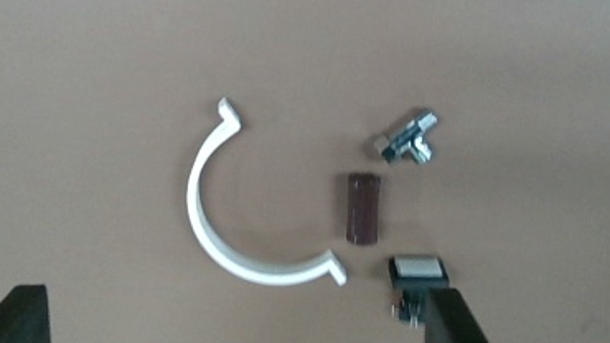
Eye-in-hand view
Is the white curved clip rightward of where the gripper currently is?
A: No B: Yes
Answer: B: Yes
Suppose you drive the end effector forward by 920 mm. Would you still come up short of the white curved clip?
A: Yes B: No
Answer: B: No
